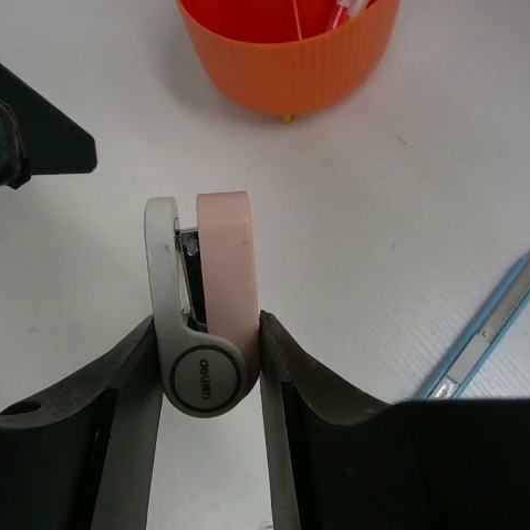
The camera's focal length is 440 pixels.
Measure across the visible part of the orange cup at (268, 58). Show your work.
Actual size: about 12.3 cm
Edge pixels: (199, 58), (381, 58)
Size in the image = 381 - 199 = 182 px
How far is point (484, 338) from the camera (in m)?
0.27
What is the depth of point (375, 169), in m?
0.32
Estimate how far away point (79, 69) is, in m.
0.39
